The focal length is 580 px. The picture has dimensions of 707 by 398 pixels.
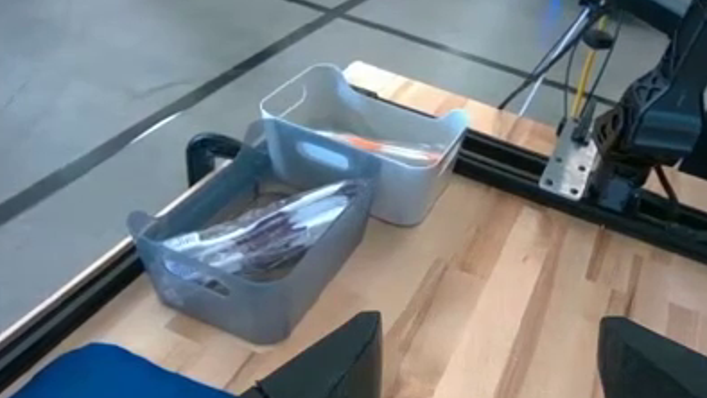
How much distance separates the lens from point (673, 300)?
0.539 meters

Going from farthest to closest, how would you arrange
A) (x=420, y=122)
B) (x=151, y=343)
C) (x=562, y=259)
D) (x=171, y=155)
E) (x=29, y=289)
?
(x=171, y=155), (x=29, y=289), (x=420, y=122), (x=562, y=259), (x=151, y=343)

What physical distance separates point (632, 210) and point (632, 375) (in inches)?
23.56

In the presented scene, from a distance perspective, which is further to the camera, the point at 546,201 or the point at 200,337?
the point at 546,201

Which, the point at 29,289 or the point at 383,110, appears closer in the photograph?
the point at 383,110

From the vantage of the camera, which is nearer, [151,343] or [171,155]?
[151,343]

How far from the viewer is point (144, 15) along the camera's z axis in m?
2.858

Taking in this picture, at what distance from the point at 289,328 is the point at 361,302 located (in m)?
0.071

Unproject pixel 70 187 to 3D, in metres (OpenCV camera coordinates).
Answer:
(-0.844, -0.031, 1.902)

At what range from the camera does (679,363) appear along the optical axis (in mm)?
76

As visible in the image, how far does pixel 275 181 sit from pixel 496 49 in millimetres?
2552

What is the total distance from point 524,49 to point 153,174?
194.6cm

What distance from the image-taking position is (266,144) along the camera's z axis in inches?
24.25

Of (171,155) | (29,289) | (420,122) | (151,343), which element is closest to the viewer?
(151,343)

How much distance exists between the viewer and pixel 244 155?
60.0cm

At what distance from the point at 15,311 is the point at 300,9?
6.717 ft

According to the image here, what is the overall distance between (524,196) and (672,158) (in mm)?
164

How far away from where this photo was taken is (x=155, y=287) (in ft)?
1.617

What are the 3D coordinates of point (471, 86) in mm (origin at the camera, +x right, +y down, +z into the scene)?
(539, -509, 2631)

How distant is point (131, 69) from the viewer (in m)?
2.485

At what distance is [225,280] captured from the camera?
437 mm

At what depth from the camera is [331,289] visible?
1.729 ft

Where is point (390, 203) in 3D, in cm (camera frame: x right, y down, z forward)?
(3.8, 0.5, 58.5)
